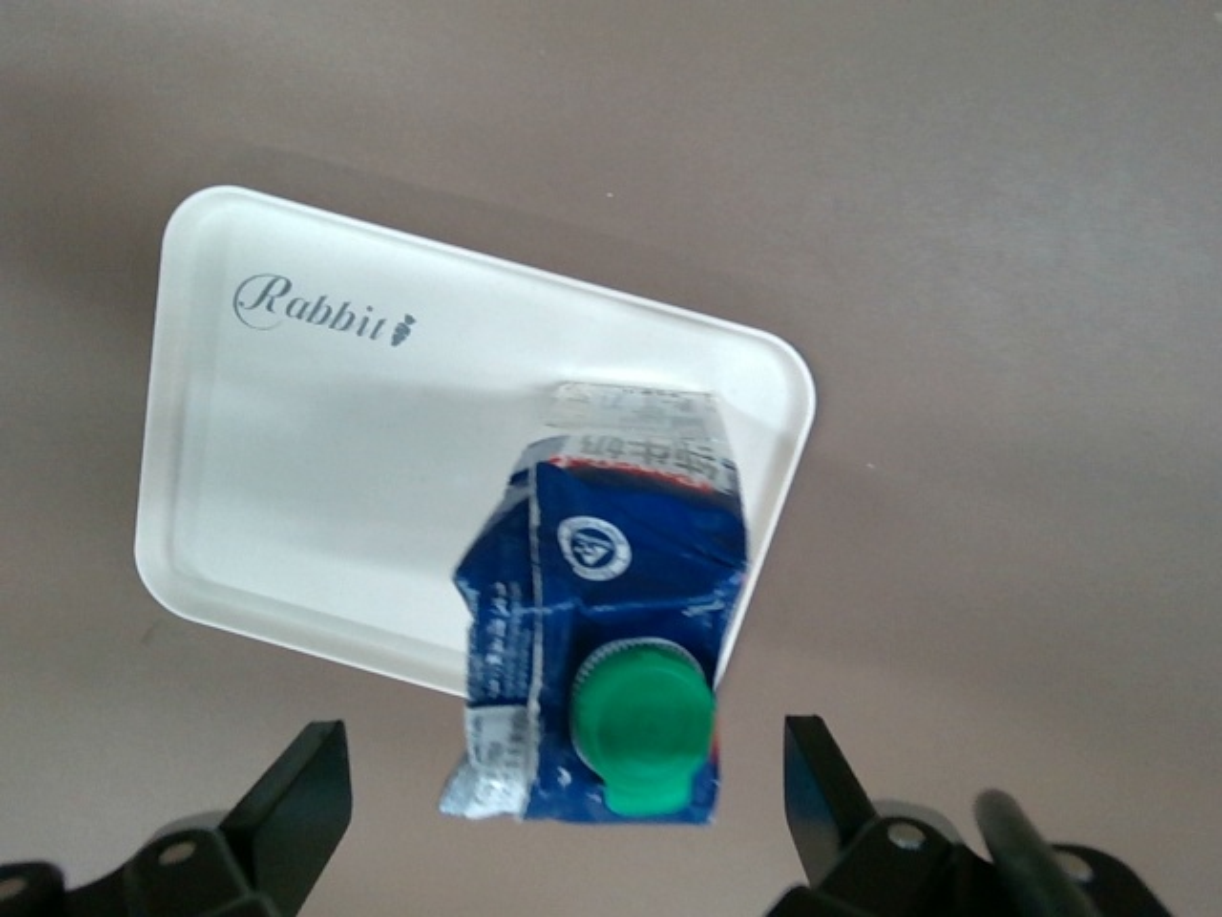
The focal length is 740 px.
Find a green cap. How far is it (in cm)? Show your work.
Location: (646, 721)
Opposite edges: (642, 642), (642, 816)
Apparent size = 816 − 642 = 174 px
Real size ≈ 3.8 cm
Depth = focal length × real size / apparent size = 740 × 3.8 / 174 = 16.2 cm
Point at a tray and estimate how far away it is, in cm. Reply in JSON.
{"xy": [306, 495], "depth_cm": 36.9}
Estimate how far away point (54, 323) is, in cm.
35.8
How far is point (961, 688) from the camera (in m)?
0.378
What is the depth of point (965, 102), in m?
0.308
